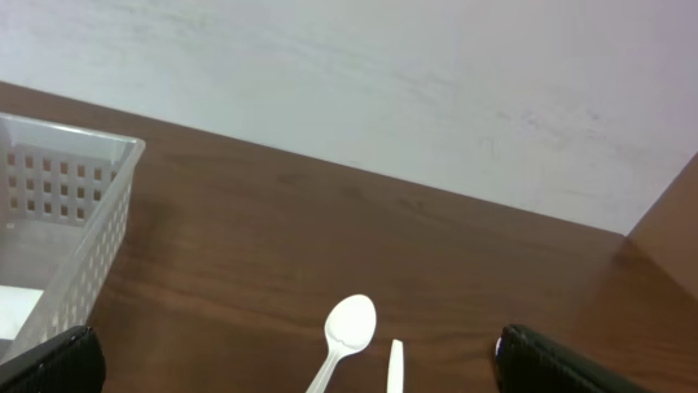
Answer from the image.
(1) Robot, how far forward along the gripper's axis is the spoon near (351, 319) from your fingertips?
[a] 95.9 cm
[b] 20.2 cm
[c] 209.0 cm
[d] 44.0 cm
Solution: b
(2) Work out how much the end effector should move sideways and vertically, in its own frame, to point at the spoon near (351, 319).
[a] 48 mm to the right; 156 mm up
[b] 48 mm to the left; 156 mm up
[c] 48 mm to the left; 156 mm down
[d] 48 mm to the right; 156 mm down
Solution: d
